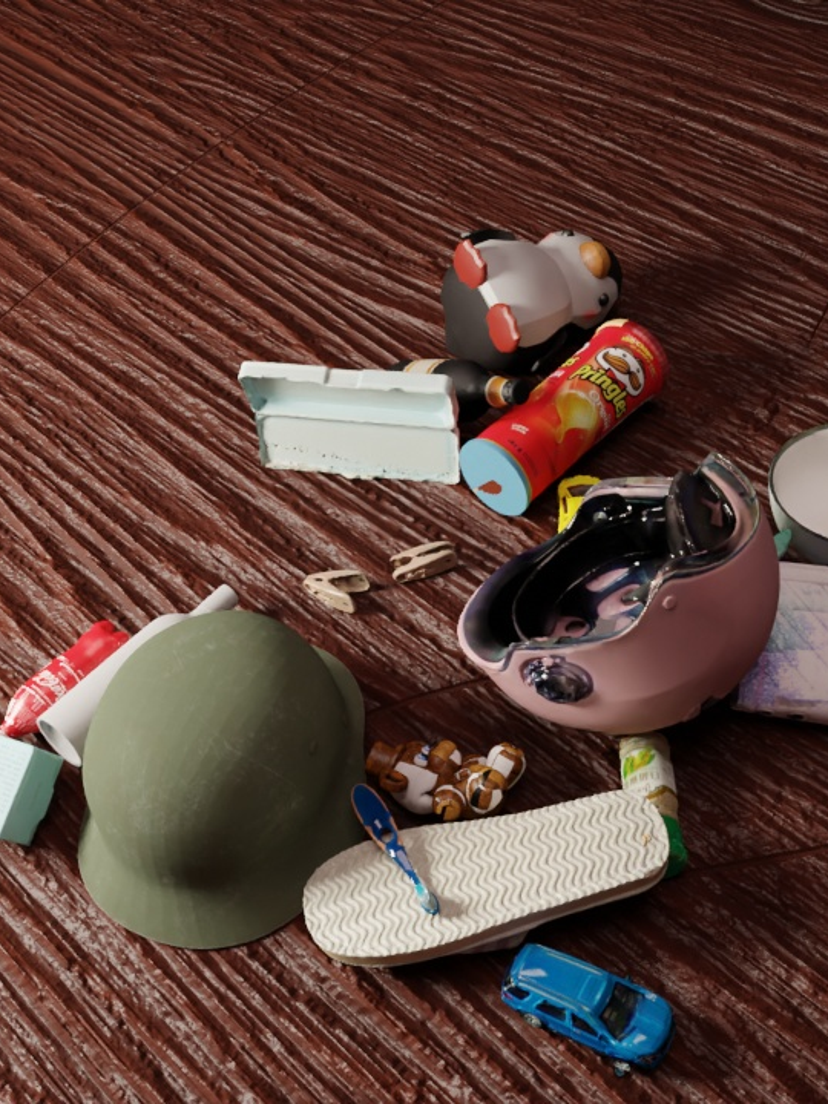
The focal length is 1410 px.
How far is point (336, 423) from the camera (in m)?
1.28
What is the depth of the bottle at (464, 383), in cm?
132.0
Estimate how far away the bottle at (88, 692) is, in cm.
117.6
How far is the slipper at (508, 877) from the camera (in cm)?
100.8
